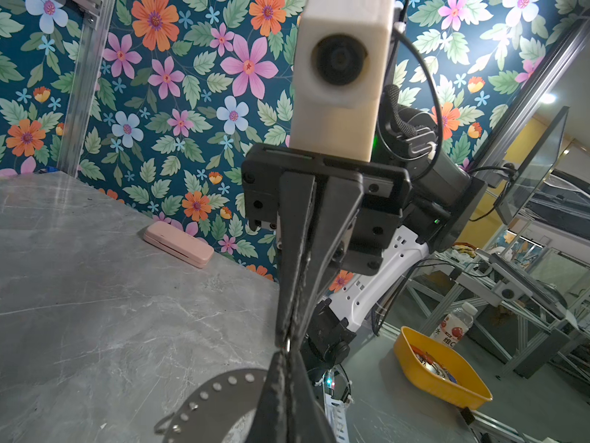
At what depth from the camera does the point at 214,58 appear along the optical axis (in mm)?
625

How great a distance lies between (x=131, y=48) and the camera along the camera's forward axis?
623 millimetres

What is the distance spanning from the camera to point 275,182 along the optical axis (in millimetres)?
151

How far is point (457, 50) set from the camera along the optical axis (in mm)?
608

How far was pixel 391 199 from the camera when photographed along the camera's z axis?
15.8cm

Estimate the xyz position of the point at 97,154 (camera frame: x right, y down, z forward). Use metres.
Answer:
(-0.572, -0.180, 0.701)

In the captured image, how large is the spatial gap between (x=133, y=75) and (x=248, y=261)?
0.570m

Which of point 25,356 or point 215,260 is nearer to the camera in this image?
point 25,356

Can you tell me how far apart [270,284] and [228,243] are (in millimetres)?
185

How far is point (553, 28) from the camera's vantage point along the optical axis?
594 mm

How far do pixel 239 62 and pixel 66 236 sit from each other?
533 mm

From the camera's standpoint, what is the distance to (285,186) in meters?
0.136

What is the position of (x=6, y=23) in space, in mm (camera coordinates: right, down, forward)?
(-541, -347, 450)

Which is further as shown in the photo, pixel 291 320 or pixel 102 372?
pixel 102 372

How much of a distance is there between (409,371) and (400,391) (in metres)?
0.060

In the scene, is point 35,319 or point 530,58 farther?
point 530,58

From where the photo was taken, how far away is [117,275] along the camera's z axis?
0.468m
